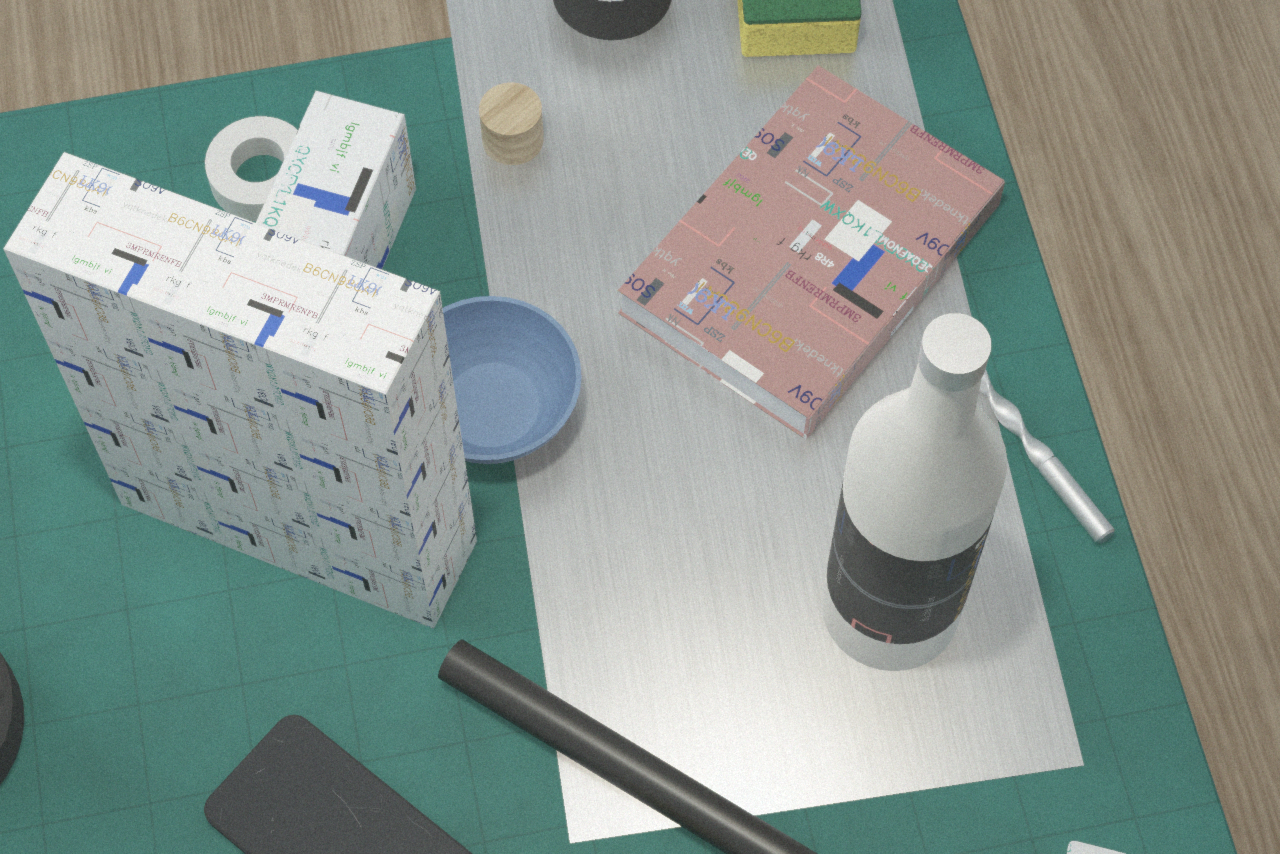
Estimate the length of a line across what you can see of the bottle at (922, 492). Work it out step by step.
Real size ≈ 7.3 cm
Edges: (845, 468), (993, 514)
Apparent size = sqrt((993 - 845)^2 + (514 - 468)^2) = 155 px
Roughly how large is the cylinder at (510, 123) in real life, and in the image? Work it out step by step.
Real size ≈ 4.9 cm
Edges: (508, 83), (513, 164)
Apparent size = sqrt((513 - 508)^2 + (164 - 83)^2) = 81 px
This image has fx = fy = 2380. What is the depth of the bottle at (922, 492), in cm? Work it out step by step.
Depth = focal length * real size / apparent size = 2380 * 7.3 / 155 = 112.1 cm
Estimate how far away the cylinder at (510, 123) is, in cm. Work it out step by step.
Depth = focal length * real size / apparent size = 2380 * 4.9 / 81 = 144.0 cm
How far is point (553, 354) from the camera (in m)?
1.35
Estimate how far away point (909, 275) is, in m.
1.37
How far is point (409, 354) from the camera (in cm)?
106.2
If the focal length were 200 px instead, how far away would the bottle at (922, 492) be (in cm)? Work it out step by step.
Depth = focal length * real size / apparent size = 200 * 7.3 / 155 = 9.4 cm
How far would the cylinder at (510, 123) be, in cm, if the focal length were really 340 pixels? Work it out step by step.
Depth = focal length * real size / apparent size = 340 * 4.9 / 81 = 20.6 cm
